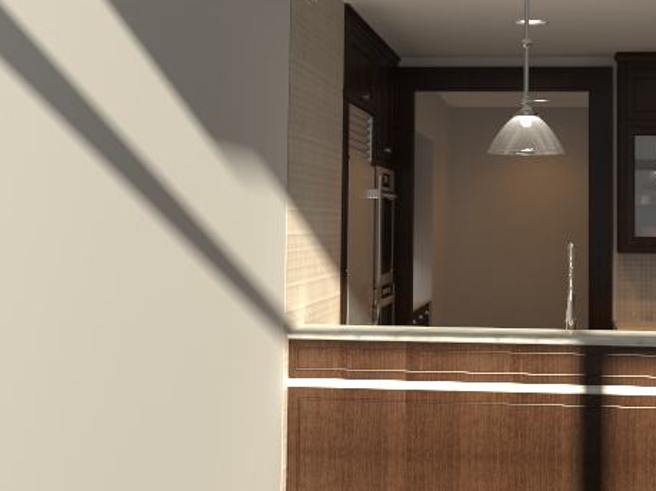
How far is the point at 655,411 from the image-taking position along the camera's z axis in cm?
477

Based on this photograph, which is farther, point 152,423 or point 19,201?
point 152,423

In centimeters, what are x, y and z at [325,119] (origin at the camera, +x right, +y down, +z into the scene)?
(-1, -57, 568)

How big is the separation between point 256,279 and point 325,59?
5.04ft

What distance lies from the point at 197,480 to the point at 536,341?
62.2 inches

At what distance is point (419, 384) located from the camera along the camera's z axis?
4.91 m

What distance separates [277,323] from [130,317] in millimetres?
1678

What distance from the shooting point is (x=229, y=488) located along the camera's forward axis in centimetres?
418

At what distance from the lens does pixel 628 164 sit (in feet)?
25.2

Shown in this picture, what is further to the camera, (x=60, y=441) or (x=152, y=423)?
(x=152, y=423)

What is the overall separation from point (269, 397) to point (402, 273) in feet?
11.9

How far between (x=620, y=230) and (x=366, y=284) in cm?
177

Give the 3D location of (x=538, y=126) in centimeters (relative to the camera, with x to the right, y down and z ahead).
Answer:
(84, -48, 502)

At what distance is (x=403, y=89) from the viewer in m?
8.23

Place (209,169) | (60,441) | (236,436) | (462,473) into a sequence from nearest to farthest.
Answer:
(60,441) < (209,169) < (236,436) < (462,473)

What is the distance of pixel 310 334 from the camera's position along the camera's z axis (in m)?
4.98

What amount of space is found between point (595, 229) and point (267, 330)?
3895mm

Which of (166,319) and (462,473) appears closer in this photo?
(166,319)

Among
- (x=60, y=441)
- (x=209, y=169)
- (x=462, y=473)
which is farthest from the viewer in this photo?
(x=462, y=473)

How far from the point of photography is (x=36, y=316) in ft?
8.58

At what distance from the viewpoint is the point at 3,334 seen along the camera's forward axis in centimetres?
247

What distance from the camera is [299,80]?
5.10 meters

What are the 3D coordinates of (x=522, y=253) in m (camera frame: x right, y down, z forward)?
(1.79, 0.07, 11.61)
